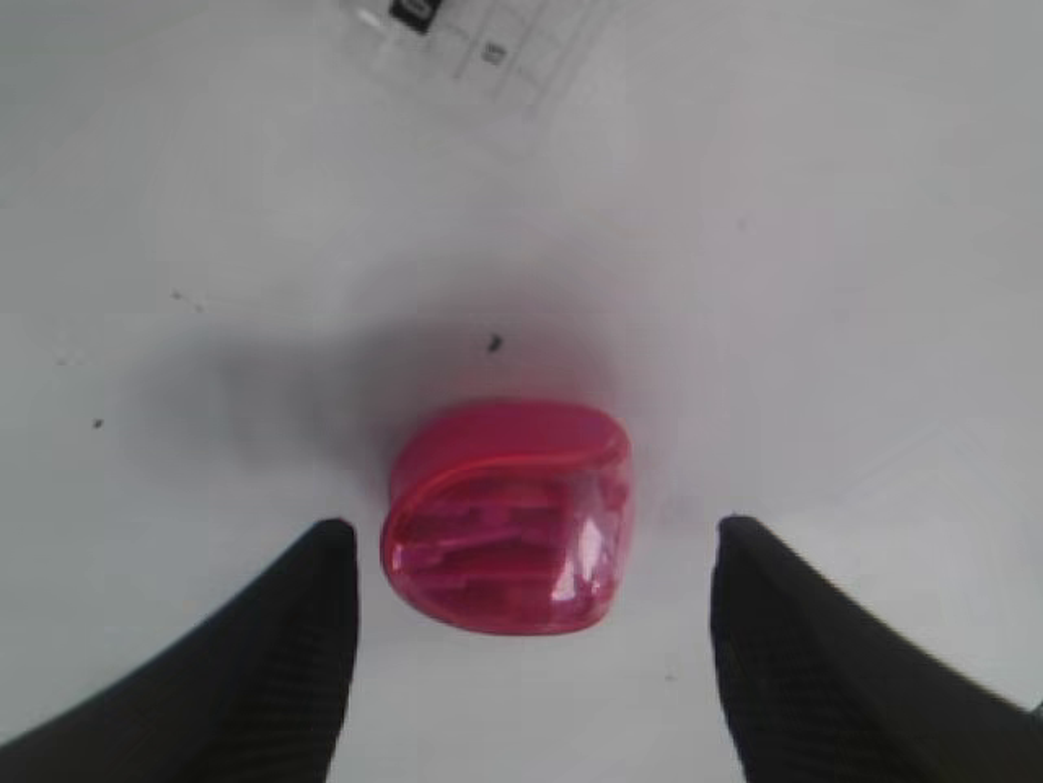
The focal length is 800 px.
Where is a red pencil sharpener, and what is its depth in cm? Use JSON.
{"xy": [509, 529], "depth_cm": 12.3}
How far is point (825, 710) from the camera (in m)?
0.082
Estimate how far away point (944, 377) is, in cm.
13.4
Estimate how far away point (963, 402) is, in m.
0.136
